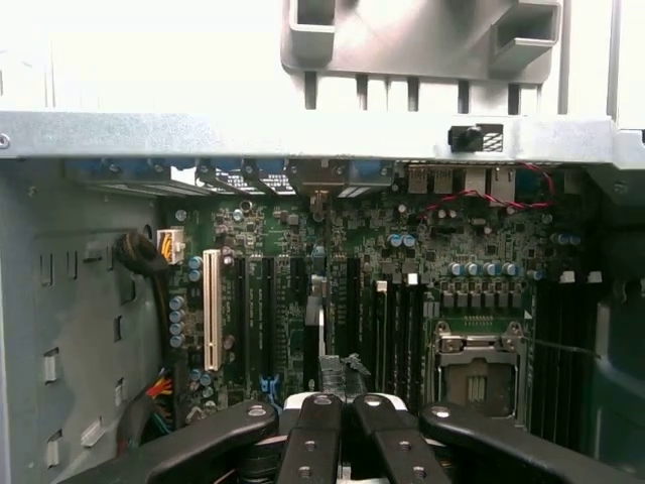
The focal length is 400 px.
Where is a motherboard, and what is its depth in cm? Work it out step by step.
Pixel: (410, 279)
Endpoints: (170, 293), (535, 295)
Span in pixels = sqrt((535 - 170)^2 + (295 - 293)^2) = 365 px
Actual span ≈ 27.2 cm
Depth = focal length * actual span / span in pixels = 400 * 27.2 / 365 = 29.8 cm
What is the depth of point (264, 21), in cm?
29.7
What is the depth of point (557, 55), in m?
0.308
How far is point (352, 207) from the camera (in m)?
0.291
